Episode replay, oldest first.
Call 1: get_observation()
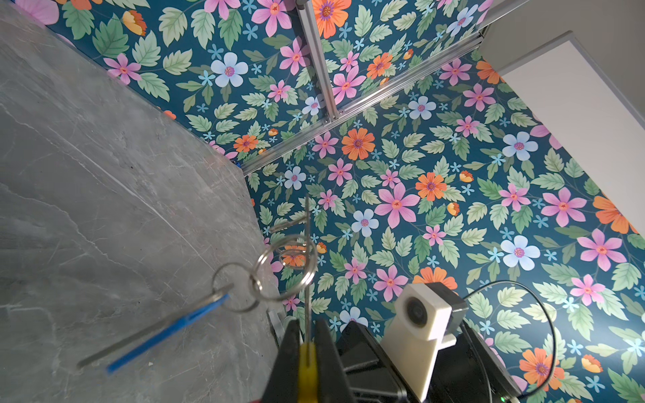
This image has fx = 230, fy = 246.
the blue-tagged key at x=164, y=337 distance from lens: 304 millimeters
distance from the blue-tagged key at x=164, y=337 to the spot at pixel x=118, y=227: 157 millimeters
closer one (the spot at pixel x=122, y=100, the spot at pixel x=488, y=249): the spot at pixel x=122, y=100
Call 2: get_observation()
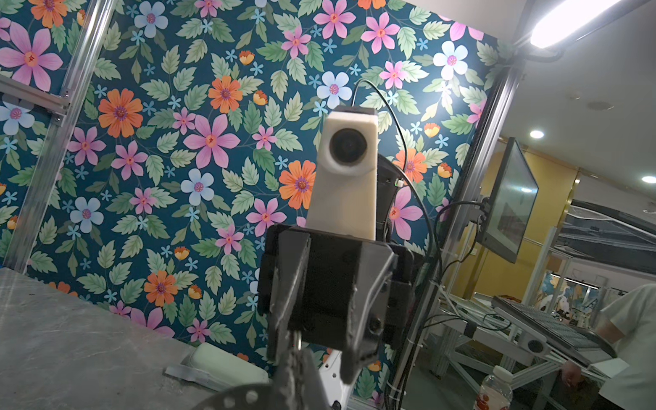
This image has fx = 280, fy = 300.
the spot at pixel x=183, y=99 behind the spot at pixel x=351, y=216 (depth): 491 millimeters
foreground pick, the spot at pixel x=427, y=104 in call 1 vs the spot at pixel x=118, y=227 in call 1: the spot at pixel x=118, y=227 in call 1
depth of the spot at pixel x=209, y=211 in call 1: 544 millimeters
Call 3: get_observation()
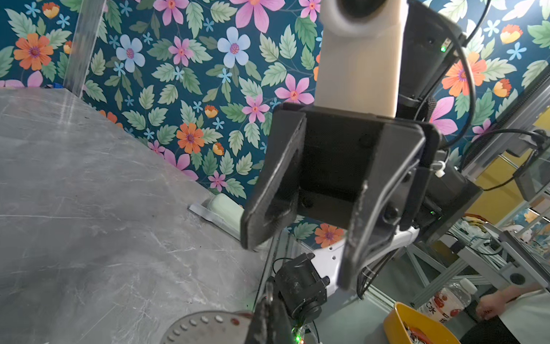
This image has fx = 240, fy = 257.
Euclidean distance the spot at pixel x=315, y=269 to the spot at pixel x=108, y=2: 804 millimeters
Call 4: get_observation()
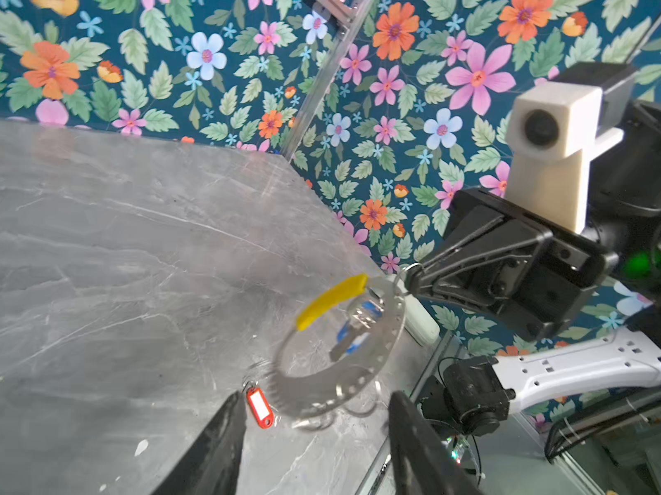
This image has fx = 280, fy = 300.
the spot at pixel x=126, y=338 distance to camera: 316 millimeters
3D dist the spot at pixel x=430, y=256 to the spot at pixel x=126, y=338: 346 millimeters
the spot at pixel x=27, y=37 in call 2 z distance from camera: 529 millimeters
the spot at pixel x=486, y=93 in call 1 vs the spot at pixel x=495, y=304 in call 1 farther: the spot at pixel x=486, y=93 in call 1
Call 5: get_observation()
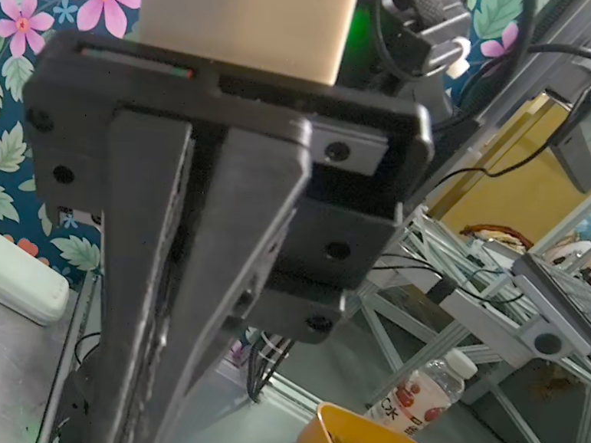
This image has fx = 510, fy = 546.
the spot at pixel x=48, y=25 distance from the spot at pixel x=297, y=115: 584 millimeters
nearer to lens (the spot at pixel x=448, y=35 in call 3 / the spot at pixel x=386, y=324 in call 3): the spot at pixel x=448, y=35 in call 3
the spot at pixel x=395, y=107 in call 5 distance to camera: 143 millimeters
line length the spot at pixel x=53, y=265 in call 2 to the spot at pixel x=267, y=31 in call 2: 795 millimeters
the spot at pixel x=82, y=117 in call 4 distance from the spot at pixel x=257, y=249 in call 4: 404 millimeters
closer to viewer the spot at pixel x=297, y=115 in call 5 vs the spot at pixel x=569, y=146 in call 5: the spot at pixel x=297, y=115 in call 5
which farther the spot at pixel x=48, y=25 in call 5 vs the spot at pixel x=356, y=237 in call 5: the spot at pixel x=48, y=25 in call 5
